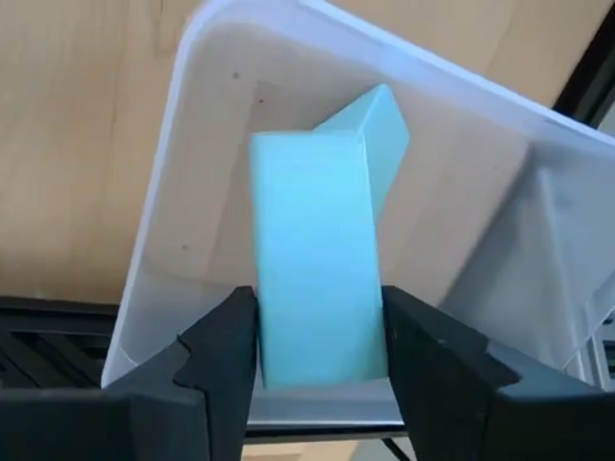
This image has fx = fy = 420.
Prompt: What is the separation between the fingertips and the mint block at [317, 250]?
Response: approximately 22 mm

